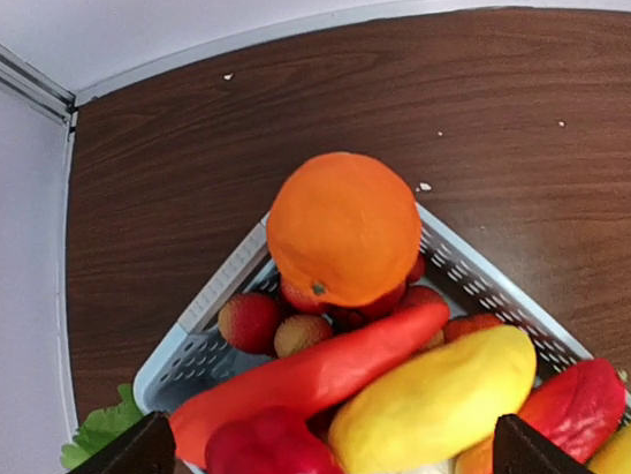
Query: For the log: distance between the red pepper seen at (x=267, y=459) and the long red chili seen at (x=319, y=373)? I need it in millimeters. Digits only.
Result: 56
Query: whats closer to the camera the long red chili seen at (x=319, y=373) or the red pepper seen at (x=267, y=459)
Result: red pepper
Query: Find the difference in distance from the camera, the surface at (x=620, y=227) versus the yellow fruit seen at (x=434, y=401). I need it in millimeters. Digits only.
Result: 94
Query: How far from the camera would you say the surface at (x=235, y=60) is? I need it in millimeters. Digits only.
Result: 352
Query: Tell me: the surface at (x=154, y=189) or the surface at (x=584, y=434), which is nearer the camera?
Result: surface at (x=584, y=434)
